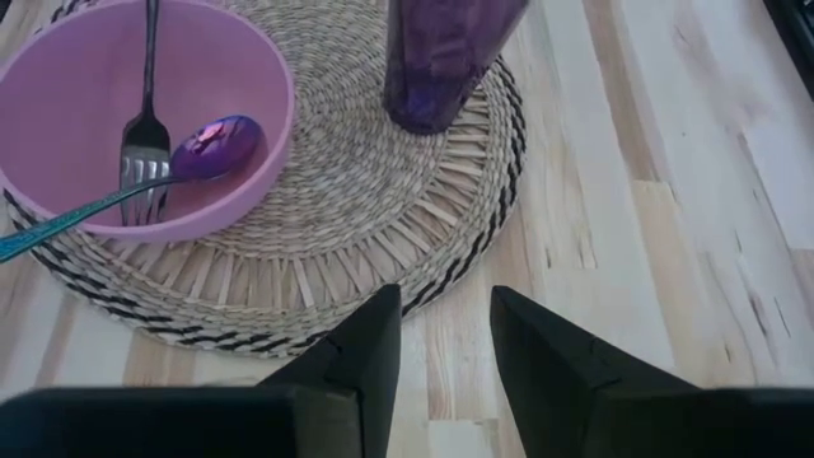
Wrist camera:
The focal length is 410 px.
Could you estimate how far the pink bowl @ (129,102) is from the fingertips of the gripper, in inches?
Roughly 10.3 inches.

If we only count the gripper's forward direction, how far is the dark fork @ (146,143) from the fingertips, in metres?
Roughly 0.153 metres.

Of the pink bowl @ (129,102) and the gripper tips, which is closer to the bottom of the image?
The gripper tips.

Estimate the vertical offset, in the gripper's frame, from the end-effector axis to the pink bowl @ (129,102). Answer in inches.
1.7 inches up.

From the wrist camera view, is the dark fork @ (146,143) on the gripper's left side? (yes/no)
Yes.

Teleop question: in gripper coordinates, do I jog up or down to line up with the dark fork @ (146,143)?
Up.

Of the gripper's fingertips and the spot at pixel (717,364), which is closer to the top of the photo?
The gripper's fingertips.

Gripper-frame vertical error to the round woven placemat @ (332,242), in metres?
0.049 metres down.

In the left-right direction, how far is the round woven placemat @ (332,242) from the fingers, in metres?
0.063 metres left.

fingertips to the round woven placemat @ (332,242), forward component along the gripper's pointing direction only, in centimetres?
Roughly 16.4 centimetres.

